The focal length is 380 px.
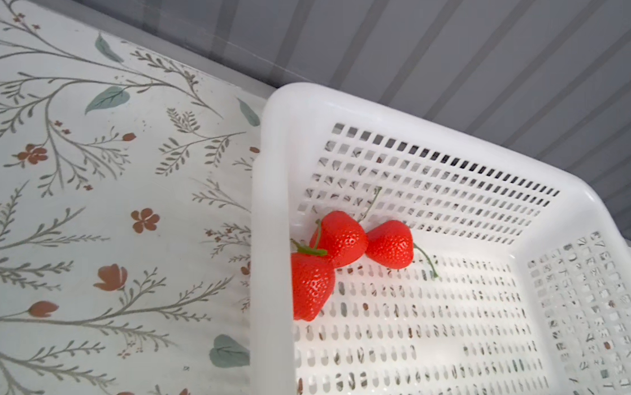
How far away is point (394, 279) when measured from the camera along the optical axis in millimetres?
318

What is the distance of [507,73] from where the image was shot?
1.222ft

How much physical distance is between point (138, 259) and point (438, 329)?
0.748 ft

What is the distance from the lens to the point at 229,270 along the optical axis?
27.3cm

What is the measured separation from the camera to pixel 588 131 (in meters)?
0.42

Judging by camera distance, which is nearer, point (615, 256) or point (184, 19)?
point (615, 256)

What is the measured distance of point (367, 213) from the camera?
0.31 meters

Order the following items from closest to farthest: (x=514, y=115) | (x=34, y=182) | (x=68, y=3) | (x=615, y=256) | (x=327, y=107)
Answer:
1. (x=327, y=107)
2. (x=34, y=182)
3. (x=615, y=256)
4. (x=68, y=3)
5. (x=514, y=115)

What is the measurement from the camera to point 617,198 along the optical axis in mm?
516

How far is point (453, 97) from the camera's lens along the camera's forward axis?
0.40 m

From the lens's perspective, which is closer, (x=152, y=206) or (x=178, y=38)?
(x=152, y=206)

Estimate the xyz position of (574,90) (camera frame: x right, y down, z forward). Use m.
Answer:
(0.286, -0.111, 0.379)

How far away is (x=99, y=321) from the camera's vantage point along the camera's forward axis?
23.1 centimetres

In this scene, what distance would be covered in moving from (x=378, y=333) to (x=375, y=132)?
144 millimetres

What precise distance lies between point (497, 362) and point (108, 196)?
0.33m

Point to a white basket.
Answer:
(276,342)

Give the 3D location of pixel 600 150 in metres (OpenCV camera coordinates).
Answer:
(0.374, -0.058, 0.443)

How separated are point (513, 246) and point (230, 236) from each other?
0.29 metres
